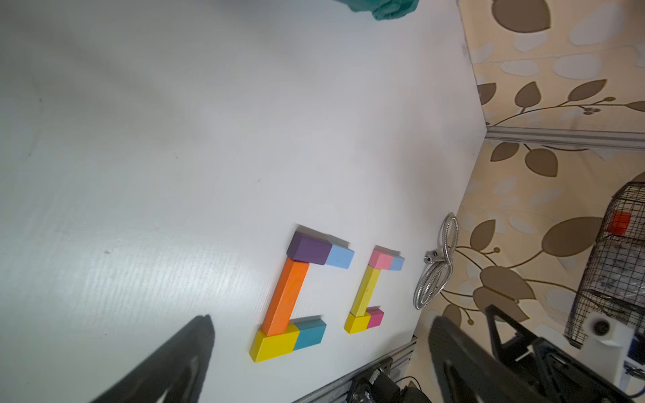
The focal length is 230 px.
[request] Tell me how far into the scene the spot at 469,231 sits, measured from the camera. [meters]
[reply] 0.769 m.
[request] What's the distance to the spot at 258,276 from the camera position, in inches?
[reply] 9.9 in.
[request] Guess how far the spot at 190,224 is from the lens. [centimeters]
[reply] 19.0 cm.
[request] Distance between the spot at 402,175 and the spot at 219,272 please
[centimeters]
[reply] 34.1 cm.
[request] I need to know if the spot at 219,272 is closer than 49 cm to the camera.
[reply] Yes.
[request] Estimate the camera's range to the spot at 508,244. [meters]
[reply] 0.695 m.
